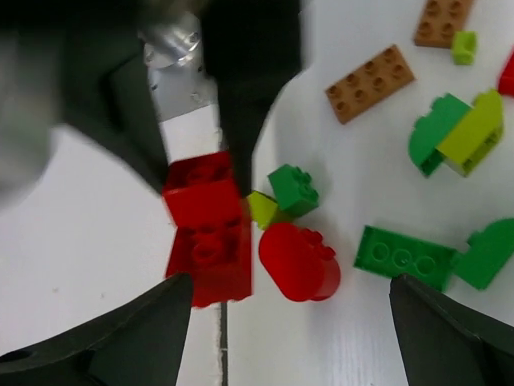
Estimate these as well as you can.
Question: how wide the green brick seen at (297, 198) is in cm? Round it.
Answer: Roughly 3 centimeters.

Question: Pick the farther one: the green brick seen at (297, 198) or the yellow-green brick seen at (477, 133).
Answer: The green brick.

